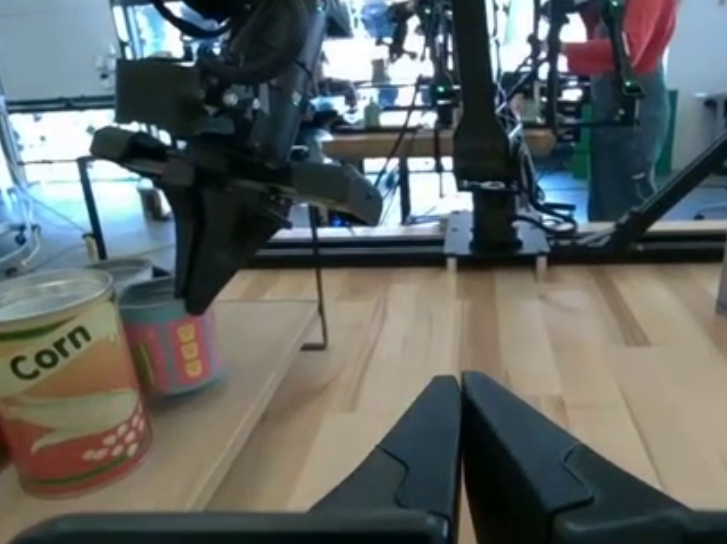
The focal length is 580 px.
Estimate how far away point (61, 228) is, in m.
3.640
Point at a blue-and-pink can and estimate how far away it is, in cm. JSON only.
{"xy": [171, 336], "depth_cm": 34.6}
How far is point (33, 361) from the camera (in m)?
0.265
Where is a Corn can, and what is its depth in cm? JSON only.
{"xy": [40, 318], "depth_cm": 26.1}
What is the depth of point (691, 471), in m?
0.351
